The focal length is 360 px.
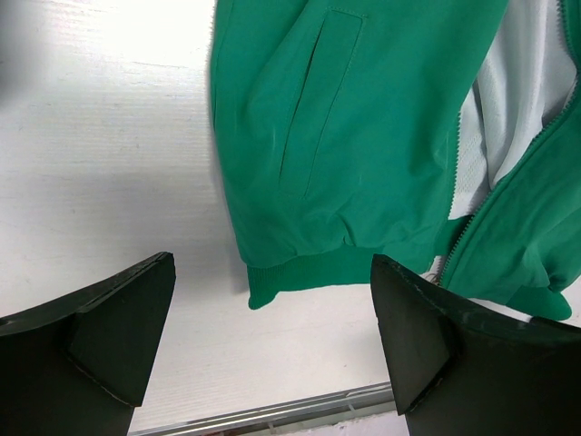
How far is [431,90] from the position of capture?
22.5cm

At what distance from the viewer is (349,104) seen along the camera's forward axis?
22.9cm

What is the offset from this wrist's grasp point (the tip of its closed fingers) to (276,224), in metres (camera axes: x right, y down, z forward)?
(0.001, -0.015, 0.084)

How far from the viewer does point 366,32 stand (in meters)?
0.207

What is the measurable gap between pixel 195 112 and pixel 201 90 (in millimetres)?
13

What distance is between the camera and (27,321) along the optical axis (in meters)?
0.079

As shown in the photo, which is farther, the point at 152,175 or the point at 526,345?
the point at 152,175

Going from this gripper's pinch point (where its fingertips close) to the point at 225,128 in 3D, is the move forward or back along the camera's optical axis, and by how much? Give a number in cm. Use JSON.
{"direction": "forward", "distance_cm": 6.6}

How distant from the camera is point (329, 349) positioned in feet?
1.116

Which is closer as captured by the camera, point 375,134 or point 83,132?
point 83,132

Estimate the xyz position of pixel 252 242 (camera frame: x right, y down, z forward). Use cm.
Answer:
(-2.0, 1.3, 23.2)

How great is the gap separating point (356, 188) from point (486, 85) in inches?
4.67

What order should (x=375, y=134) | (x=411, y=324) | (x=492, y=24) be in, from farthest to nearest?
(x=375, y=134), (x=492, y=24), (x=411, y=324)

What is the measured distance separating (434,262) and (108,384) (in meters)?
0.301

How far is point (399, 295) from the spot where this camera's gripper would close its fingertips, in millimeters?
57

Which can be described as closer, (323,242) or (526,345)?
(526,345)

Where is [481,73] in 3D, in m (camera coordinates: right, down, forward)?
(0.139, -0.104, 0.247)

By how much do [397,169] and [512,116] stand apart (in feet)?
0.326

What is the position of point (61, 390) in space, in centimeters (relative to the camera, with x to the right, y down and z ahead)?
(-4.8, 3.7, 7.6)

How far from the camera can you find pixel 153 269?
0.128 metres

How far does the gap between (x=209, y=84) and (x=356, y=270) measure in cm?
17.5

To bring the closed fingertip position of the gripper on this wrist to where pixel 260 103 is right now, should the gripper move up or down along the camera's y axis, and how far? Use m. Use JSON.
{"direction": "up", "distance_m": 0.088}

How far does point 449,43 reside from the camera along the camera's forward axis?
208 mm

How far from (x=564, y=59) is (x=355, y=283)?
234mm

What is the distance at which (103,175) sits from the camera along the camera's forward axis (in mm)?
215

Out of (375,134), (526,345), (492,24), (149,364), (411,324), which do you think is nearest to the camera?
(526,345)

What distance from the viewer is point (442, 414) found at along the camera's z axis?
82mm
